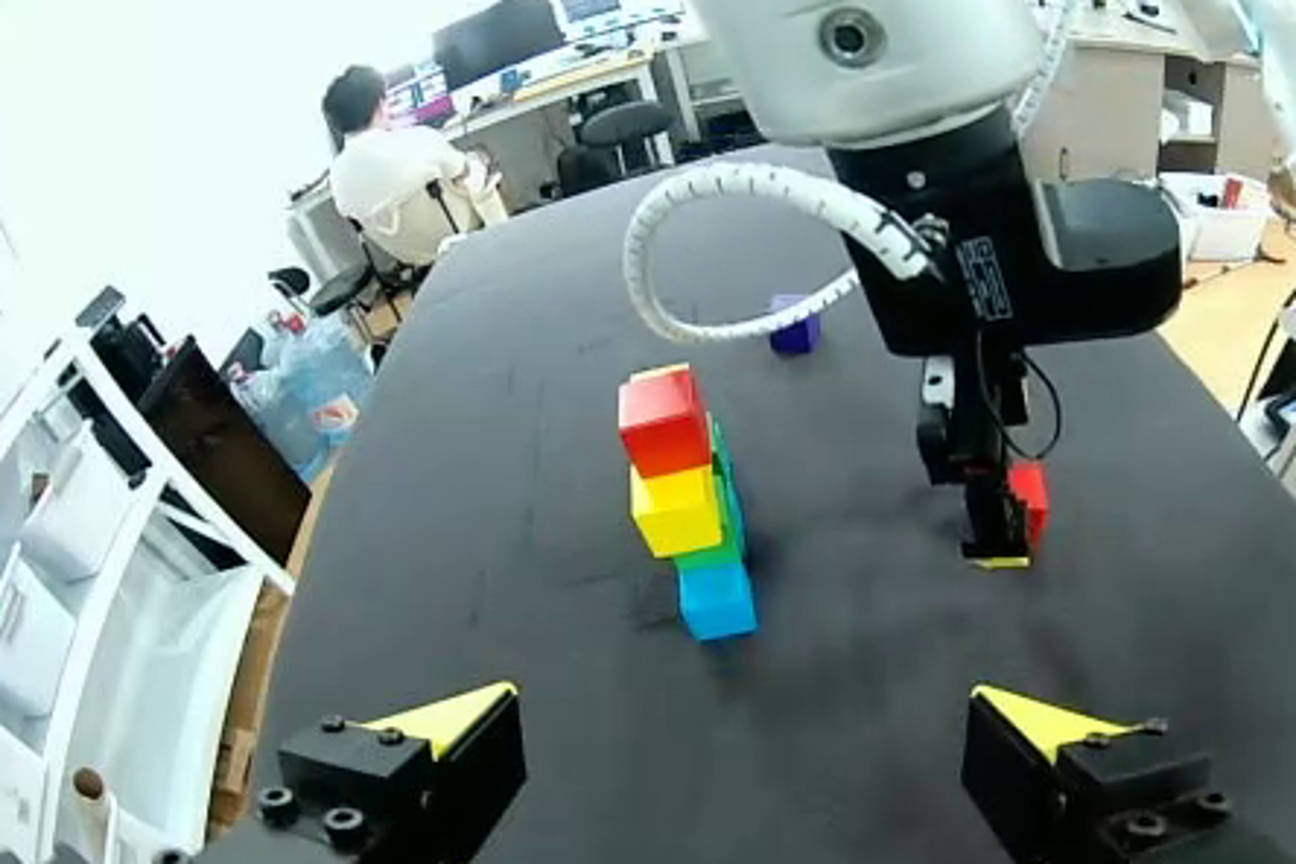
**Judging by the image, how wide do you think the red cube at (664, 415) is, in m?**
The width across the red cube at (664, 415) works out to 0.034 meters.

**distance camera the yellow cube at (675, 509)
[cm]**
The range from the camera to the yellow cube at (675, 509) is 24.5 centimeters.

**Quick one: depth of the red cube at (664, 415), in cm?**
From the viewpoint of this photo, the red cube at (664, 415) is 23.6 centimeters away.

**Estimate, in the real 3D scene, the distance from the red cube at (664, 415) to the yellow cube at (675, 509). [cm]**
A string stretched from the red cube at (664, 415) to the yellow cube at (675, 509) would measure 3.8 centimeters.

